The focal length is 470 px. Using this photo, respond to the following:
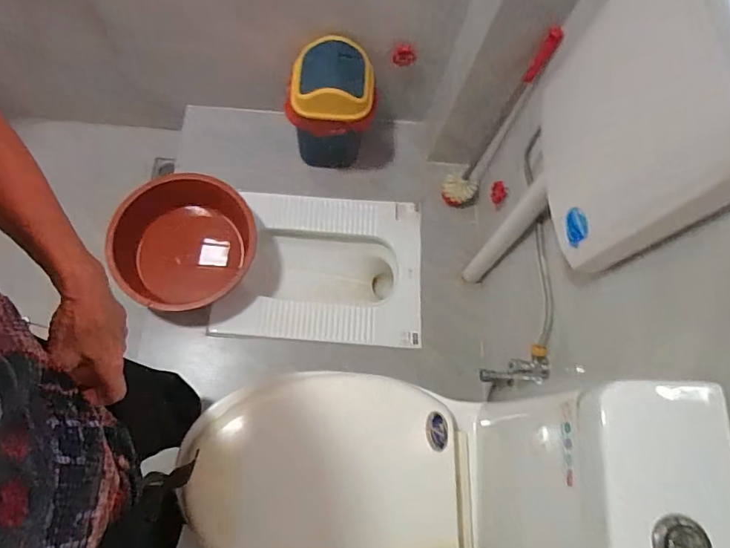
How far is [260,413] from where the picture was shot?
785mm

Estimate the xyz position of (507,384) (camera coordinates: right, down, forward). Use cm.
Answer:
(33.0, 25.9, 113.9)

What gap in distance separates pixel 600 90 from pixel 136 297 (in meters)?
1.131

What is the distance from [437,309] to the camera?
1347 mm

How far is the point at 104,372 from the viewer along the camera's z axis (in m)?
0.388

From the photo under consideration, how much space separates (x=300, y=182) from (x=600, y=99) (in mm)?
854

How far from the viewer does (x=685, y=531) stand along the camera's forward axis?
0.489m

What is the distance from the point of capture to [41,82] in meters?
1.326

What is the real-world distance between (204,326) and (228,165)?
22.65 inches

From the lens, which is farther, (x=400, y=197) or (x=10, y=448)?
(x=400, y=197)

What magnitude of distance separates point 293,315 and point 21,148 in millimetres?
963

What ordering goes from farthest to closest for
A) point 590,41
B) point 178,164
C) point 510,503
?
point 178,164, point 590,41, point 510,503

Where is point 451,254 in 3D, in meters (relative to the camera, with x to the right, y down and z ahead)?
(0.248, -0.057, 1.394)

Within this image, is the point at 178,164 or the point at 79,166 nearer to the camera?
the point at 79,166

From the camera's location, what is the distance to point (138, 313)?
3.933 feet

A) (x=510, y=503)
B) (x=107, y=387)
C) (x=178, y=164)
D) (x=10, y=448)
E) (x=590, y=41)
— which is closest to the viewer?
(x=10, y=448)

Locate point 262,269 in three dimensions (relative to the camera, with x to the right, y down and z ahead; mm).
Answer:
(-326, -12, 1458)

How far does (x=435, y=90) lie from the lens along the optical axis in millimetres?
1367

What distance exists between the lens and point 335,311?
50.89 inches

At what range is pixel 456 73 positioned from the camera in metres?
1.310

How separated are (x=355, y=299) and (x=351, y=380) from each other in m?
0.669

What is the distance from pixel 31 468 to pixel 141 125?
152.5 centimetres

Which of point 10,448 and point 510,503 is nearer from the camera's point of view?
point 10,448
